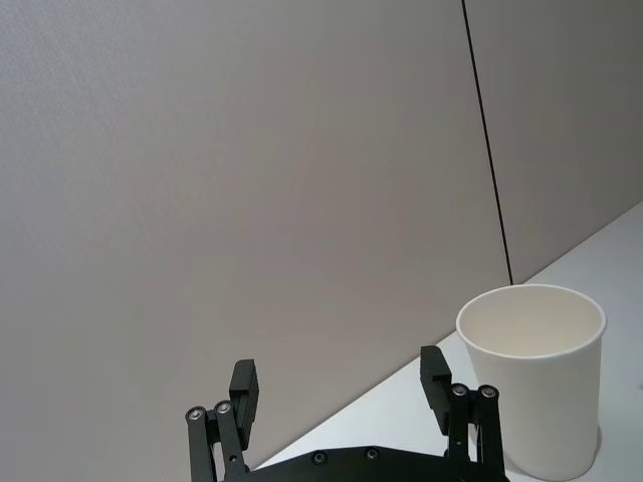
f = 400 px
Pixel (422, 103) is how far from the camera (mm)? 404 millimeters
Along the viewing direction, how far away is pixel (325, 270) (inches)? 14.7 inches
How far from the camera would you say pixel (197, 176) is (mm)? 308 millimeters
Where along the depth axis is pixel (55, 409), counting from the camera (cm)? 27.8 centimeters
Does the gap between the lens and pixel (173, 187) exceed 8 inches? Yes
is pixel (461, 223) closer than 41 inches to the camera Yes
